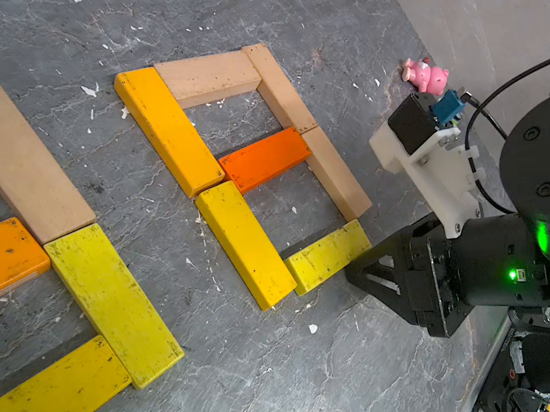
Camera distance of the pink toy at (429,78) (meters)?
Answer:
0.488 meters
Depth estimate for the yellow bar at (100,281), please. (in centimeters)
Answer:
19.5 centimeters
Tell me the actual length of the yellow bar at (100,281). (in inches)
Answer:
3.5 inches
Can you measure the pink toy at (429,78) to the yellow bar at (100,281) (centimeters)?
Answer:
47.2 centimeters
